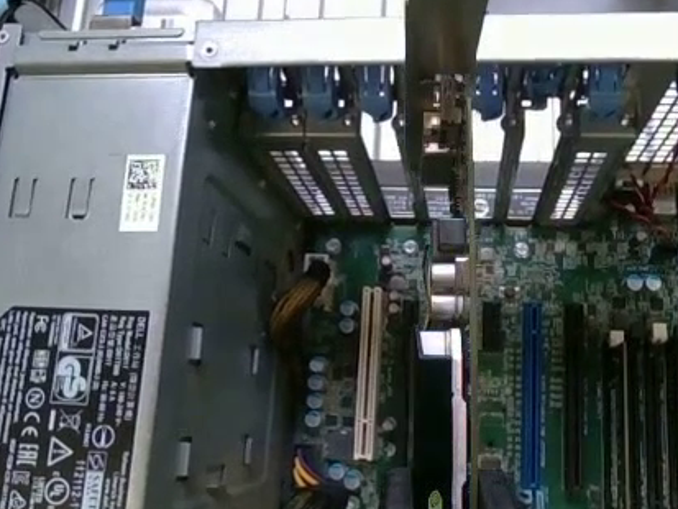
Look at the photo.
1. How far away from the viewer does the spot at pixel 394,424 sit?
31.7 cm
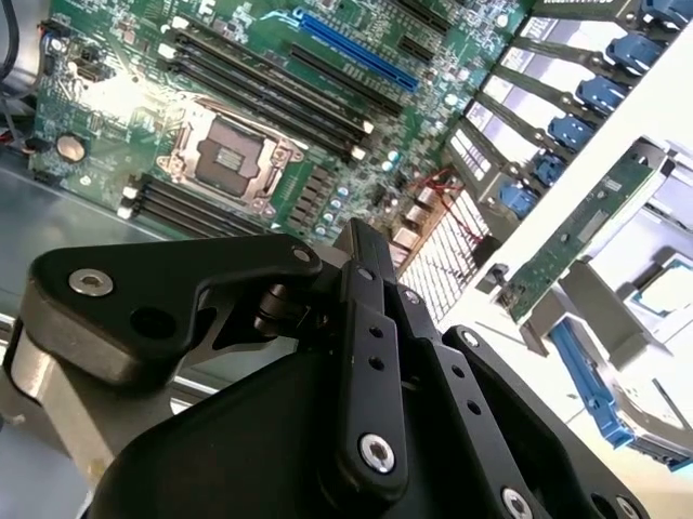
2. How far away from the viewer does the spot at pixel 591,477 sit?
8.0 cm
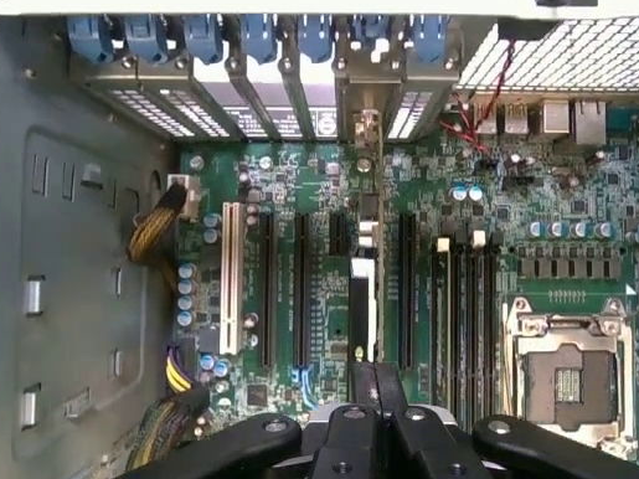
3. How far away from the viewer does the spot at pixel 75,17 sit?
16.7 cm
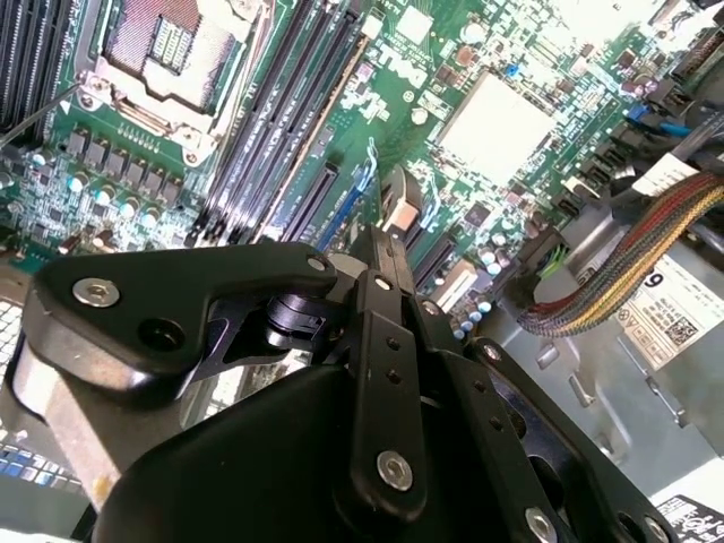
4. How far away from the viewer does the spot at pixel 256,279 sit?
9.7 cm
